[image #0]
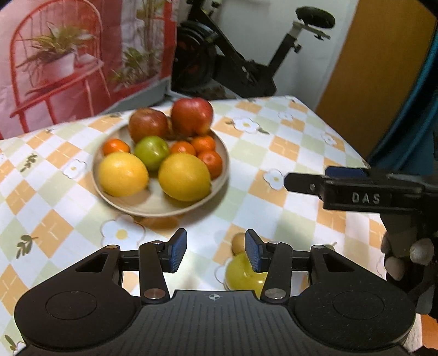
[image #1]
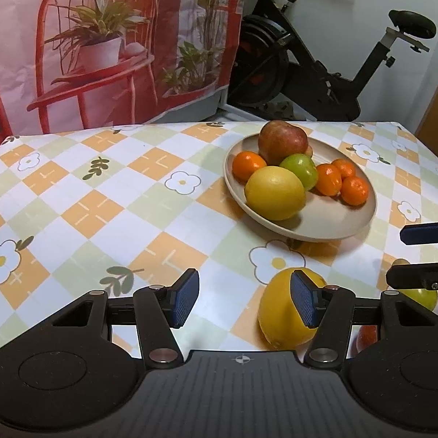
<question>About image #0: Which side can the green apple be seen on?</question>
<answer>Left.</answer>
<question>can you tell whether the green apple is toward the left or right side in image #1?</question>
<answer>Right.</answer>
